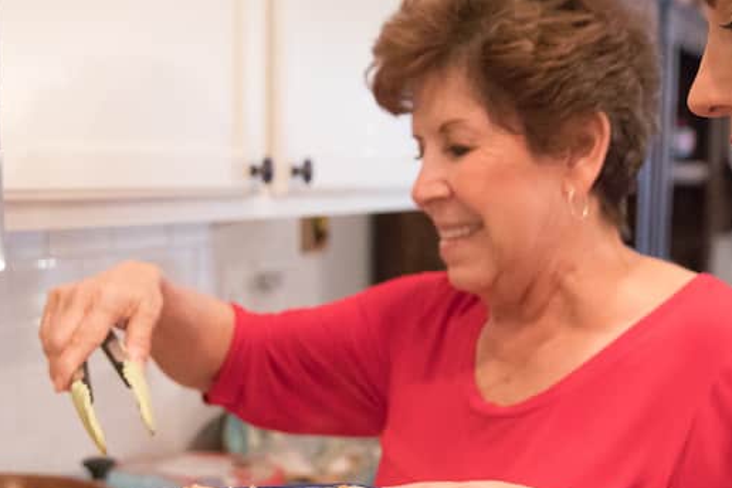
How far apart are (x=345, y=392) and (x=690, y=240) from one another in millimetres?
2965

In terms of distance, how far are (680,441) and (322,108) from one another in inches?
36.4

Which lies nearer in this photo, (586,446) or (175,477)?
(586,446)

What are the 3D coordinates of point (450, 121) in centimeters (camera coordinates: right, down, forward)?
(9, -13, 133)

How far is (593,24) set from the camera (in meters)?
1.32

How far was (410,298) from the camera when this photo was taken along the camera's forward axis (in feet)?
5.00

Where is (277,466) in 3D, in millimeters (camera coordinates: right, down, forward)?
(-155, 387, 2091)

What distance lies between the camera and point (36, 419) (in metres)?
1.82

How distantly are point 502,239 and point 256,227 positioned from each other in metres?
1.16

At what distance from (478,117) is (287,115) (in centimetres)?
54

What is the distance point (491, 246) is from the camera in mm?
1319

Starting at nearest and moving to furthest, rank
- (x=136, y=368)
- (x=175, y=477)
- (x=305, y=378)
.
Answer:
1. (x=136, y=368)
2. (x=305, y=378)
3. (x=175, y=477)

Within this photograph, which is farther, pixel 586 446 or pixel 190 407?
pixel 190 407

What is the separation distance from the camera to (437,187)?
4.35ft

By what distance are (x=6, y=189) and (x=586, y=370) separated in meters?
0.64

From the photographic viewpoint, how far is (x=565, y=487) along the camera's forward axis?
117 centimetres

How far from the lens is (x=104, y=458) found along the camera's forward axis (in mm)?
1776

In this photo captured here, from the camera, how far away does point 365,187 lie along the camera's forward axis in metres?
2.05

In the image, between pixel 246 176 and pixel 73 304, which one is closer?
pixel 73 304

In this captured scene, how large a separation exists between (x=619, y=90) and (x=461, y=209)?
0.21 meters

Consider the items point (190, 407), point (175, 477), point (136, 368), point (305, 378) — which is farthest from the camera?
point (190, 407)

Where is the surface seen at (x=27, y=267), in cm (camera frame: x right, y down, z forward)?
(-51, 4, 182)

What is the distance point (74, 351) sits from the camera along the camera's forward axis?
113 centimetres
